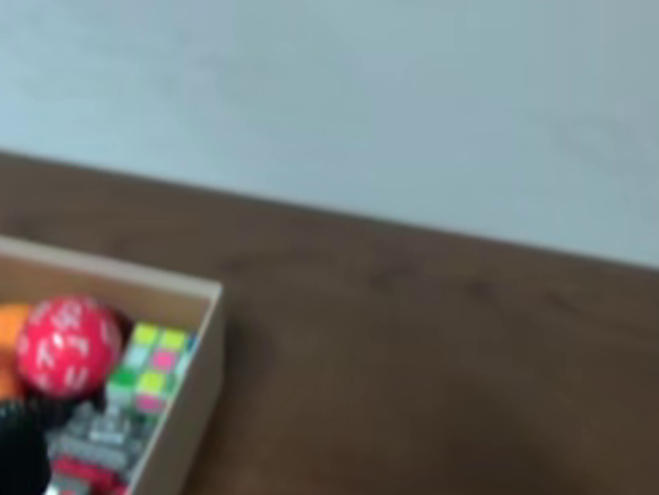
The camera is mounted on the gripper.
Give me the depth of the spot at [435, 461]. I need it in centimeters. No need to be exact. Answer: I'd estimate 51 centimeters.
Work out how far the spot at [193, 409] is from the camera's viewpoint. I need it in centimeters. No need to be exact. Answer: Maybe 46 centimeters.
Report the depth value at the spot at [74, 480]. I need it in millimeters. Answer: 387 millimeters or so.
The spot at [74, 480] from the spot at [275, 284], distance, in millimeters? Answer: Straight line: 280 millimeters.
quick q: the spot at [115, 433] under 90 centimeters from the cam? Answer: yep
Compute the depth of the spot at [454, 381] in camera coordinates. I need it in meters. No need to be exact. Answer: The camera is 0.57 meters from the spot at [454, 381].
